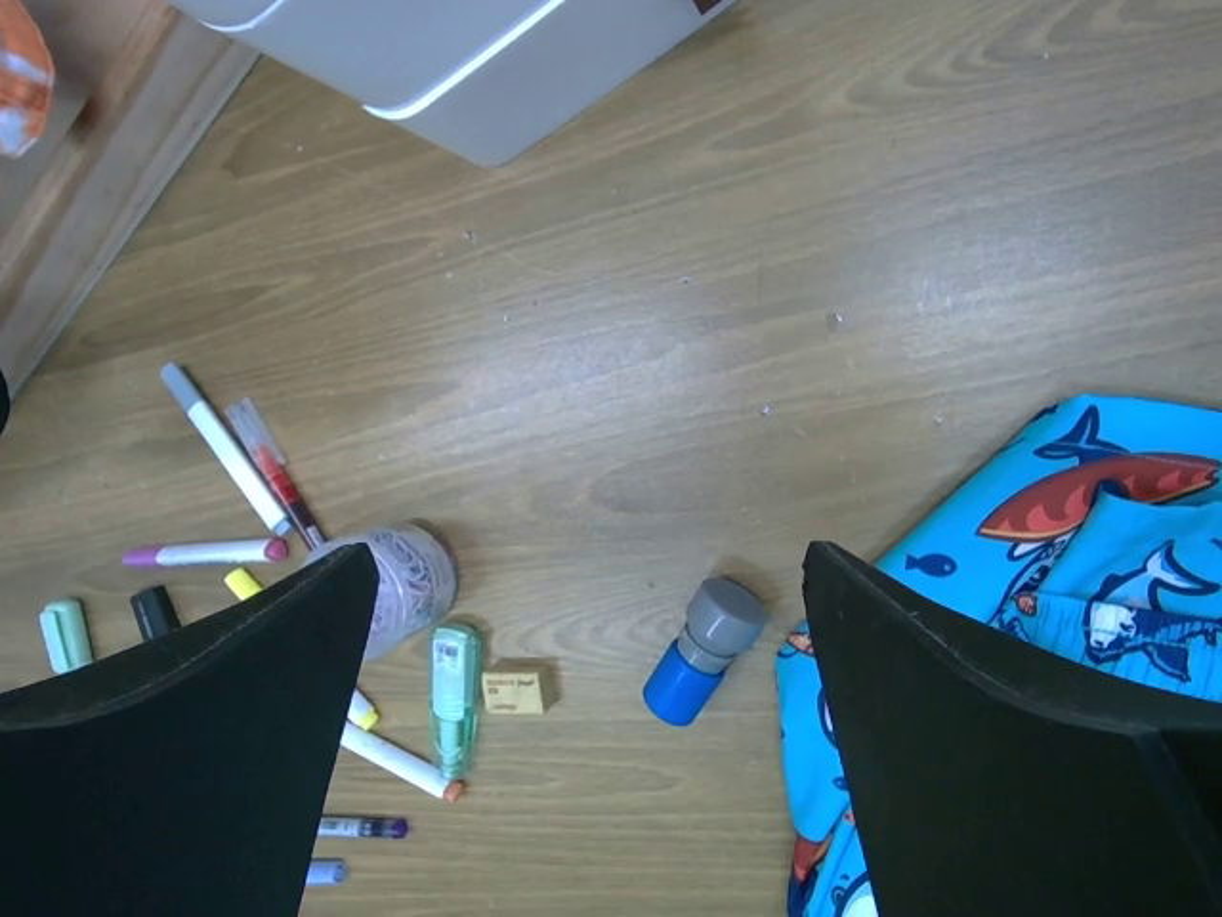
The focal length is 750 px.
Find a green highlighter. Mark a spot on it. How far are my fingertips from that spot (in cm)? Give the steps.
Where the fingertips would meet: at (585, 562), depth ≈ 14.9 cm
Green highlighter: at (455, 640), depth ≈ 38.1 cm
Forward = object depth - fingertip depth = 38.1 - 14.9 = 23.2 cm
Right of the fingertips ≈ -7.6 cm
Down from the fingertips ≈ 7.1 cm
Total distance = √(forward² + right² + down²) = √(23.2² + (-7.6)² + 7.1²) = 25.4 cm
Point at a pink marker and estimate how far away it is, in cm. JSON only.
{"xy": [264, 549], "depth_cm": 42.0}
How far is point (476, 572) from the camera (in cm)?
38.8
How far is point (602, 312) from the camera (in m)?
0.348
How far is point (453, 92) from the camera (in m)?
0.282
